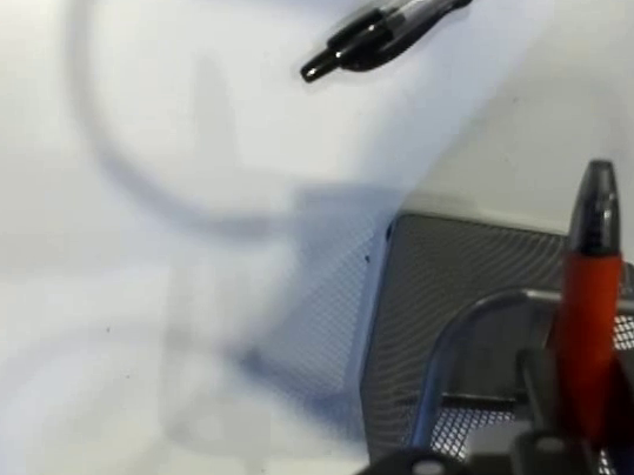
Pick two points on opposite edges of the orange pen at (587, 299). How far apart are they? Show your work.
Actual size ≈ 1.0 cm
Endpoints: (561, 296), (617, 303)
Size in the image = sqrt((617 - 561)^2 + (303 - 296)^2) = 56 px
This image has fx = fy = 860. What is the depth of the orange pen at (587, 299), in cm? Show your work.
Depth = focal length * actual size / size in the image = 860 * 1.0 / 56 = 15.4 cm
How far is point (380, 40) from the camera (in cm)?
25.2
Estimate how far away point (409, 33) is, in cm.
25.5
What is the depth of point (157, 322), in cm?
27.9
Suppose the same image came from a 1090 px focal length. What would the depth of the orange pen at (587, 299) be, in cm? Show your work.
Depth = focal length * actual size / size in the image = 1090 * 1.0 / 56 = 19.5 cm
